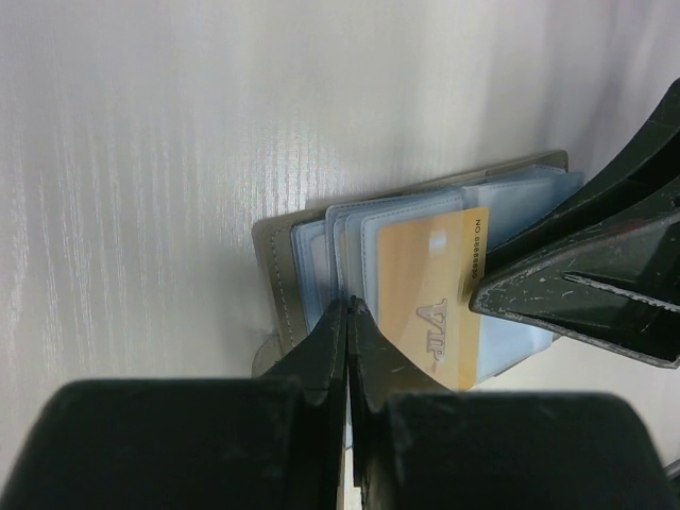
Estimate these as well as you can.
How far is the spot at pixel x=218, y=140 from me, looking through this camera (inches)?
5.0 inches

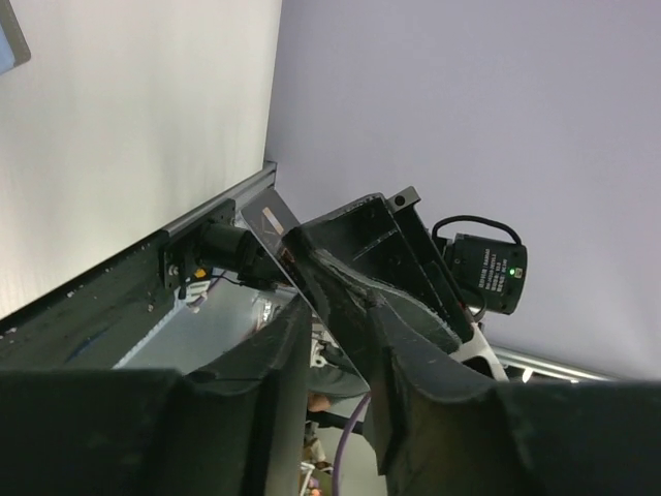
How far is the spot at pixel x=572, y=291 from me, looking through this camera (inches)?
31.7 inches

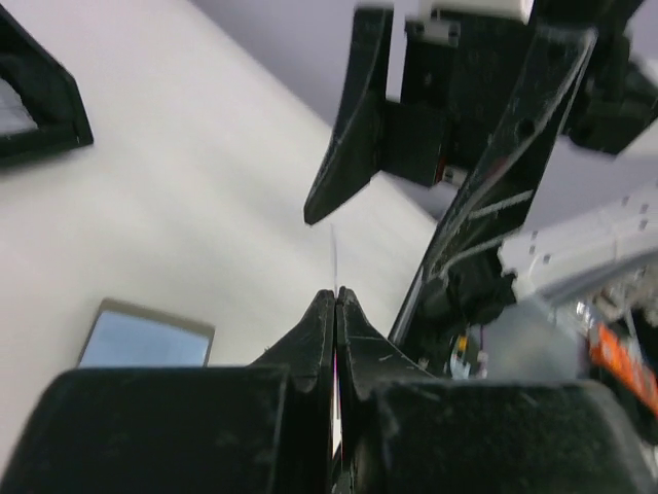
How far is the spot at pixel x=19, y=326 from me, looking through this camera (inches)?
12.6 inches

